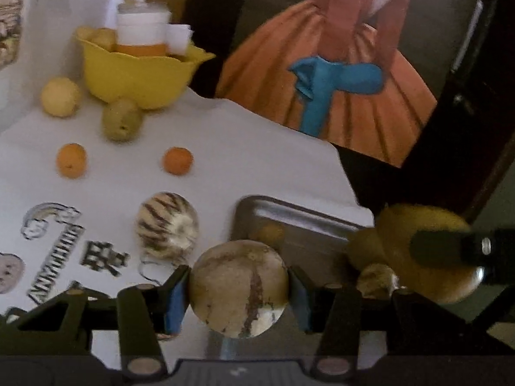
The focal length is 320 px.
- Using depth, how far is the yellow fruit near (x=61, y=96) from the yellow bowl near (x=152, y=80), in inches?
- Around 5.1 in, point to point.
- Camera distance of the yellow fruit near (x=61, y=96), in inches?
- Roughly 14.3 in.
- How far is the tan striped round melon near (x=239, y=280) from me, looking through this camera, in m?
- 0.127 m or so.
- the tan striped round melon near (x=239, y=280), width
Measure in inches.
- It's about 1.7 in across.
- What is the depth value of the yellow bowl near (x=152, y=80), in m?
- About 0.415 m from the camera.
